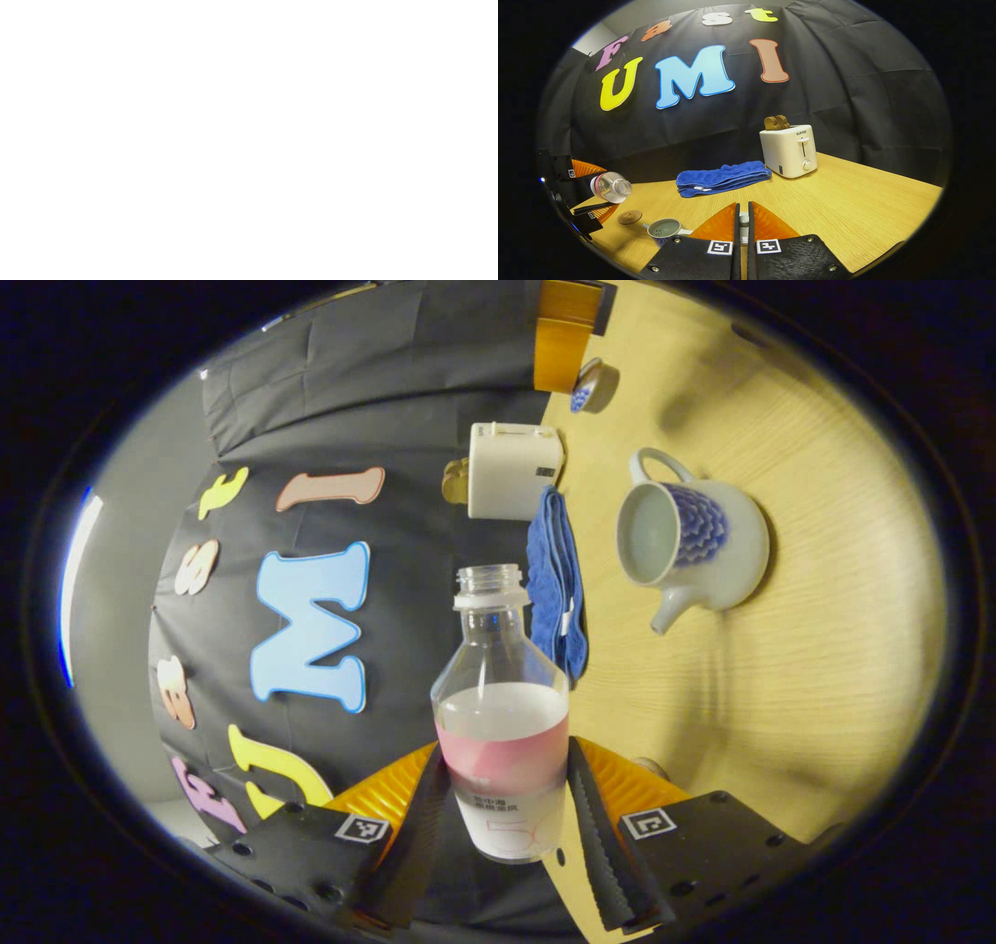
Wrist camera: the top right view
Measure the straight-line distance from the folded blue towel at (722, 179) to the white toaster at (788, 150). Measure in mm. No need to be exact.
Answer: 235 mm
point (736, 162) or the white toaster at (788, 150) nearer to camera
Answer: the white toaster at (788, 150)
What distance is point (852, 86) from the camera at? Measure in mm. No need to be exact.
Answer: 469 mm
Can you tell me whether the folded blue towel at (722, 179) or point (813, 83) is closer to the camera?
Answer: the folded blue towel at (722, 179)
Estimate the camera's range to point (772, 197). Measure in mm. No need to be exact.
Answer: 311 mm
Camera distance of point (667, 62)? Measure in mm. No need to be exact.
Answer: 545 mm
